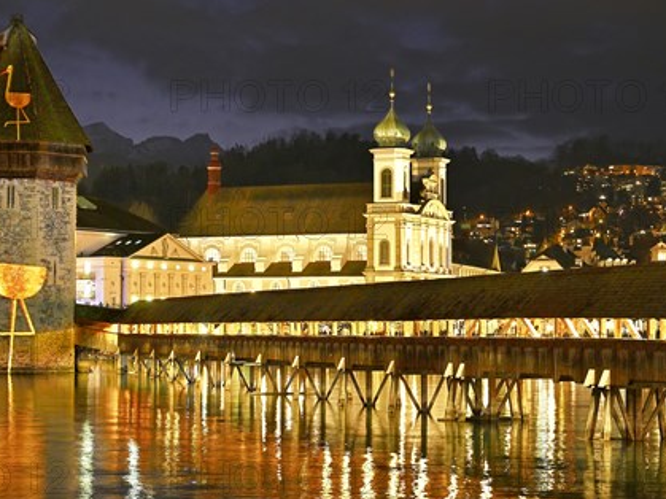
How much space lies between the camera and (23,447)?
4744 cm

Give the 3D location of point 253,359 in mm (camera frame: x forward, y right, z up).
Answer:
(71879, -3392, -4715)

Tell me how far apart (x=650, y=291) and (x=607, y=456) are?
15.5 feet

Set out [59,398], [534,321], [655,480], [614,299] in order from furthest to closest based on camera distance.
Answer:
[59,398]
[534,321]
[614,299]
[655,480]

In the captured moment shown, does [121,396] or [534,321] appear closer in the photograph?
[534,321]

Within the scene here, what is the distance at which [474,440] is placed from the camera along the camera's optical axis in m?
49.0

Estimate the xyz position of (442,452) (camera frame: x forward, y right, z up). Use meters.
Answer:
(45.86, 2.99, -5.52)

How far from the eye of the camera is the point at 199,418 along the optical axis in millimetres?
59203

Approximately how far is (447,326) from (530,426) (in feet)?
19.4

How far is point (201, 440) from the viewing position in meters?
50.0

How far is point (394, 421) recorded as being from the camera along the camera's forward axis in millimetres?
56359

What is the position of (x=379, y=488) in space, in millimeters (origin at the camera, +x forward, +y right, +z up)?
(37264, 1021, -5296)

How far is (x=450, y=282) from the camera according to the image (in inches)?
2333

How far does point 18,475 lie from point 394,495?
9.64m

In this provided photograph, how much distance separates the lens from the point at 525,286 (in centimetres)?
5202

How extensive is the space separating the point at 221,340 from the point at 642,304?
114 feet

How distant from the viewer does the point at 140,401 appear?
69.8 metres

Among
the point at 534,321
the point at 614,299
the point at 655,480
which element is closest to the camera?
the point at 655,480

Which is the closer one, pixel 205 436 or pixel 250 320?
pixel 205 436

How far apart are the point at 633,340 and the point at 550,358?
4141 mm

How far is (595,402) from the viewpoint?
46115 millimetres

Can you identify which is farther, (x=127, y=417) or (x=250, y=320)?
(x=250, y=320)

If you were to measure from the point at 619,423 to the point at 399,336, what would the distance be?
13791mm
